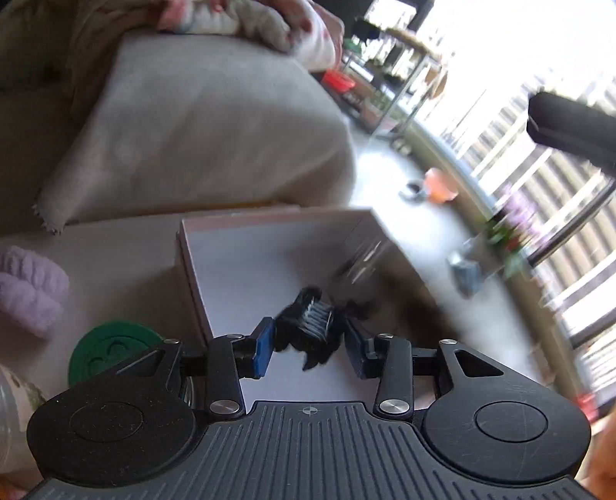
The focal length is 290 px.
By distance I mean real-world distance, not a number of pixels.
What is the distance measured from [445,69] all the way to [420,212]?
1.10 m

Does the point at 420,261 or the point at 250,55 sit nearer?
the point at 250,55

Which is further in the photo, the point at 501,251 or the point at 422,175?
the point at 422,175

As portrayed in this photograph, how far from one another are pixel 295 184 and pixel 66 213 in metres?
0.23

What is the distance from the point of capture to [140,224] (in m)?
0.24

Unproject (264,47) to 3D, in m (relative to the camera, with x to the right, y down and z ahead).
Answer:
(-0.058, -0.266, 0.298)

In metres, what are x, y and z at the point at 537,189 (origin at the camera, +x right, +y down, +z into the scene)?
(1.613, -0.454, 1.524)

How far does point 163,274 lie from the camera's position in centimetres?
22.6

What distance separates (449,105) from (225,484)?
250.4 cm

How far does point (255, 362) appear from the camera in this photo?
0.295ft

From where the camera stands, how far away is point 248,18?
0.872 ft

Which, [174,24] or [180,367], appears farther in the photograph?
[174,24]

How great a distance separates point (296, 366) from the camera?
0.763 ft

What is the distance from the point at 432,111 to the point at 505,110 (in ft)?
2.02

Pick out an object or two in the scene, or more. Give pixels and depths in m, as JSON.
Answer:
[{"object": "green smiley disc", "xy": [111, 352], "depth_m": 0.113}, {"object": "open white box", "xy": [246, 277], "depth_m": 0.260}]

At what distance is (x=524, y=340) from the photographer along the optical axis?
4.450 ft

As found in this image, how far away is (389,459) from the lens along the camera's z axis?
44 millimetres

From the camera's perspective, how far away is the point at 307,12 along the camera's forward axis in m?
0.28
